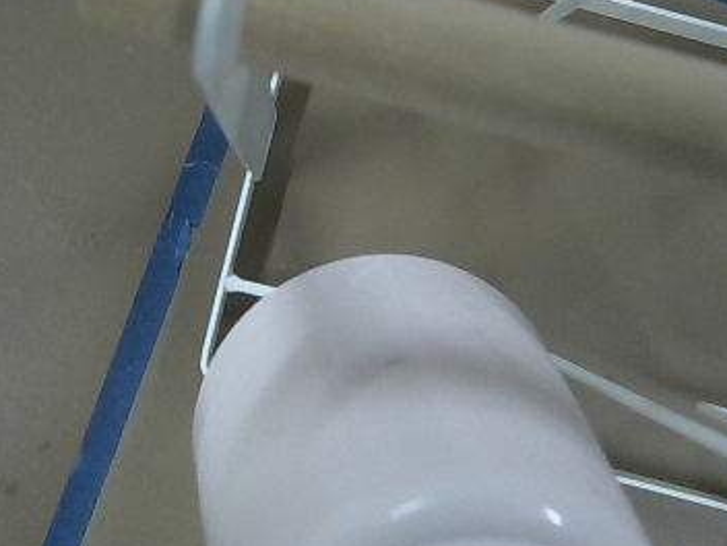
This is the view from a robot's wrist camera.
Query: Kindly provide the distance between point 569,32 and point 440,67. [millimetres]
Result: 15
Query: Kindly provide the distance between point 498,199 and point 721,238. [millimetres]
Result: 65
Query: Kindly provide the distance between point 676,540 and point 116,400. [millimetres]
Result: 163
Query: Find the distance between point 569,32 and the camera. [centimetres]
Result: 10.2
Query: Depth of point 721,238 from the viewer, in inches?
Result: 10.9
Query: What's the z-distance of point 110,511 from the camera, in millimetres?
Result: 270
